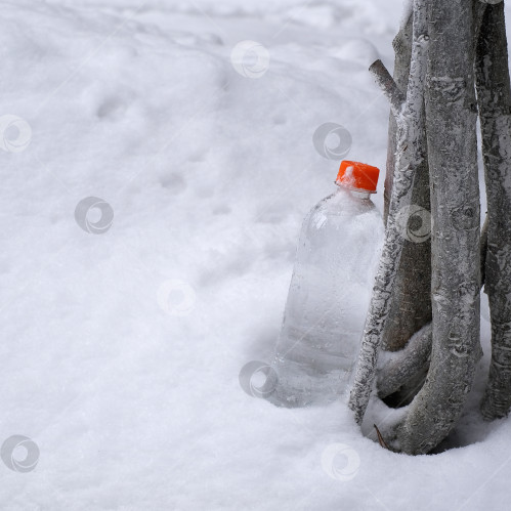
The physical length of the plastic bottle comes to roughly 24.4 centimeters.
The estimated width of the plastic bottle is 7.6 centimeters.
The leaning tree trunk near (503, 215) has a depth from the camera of 77.9 centimeters.
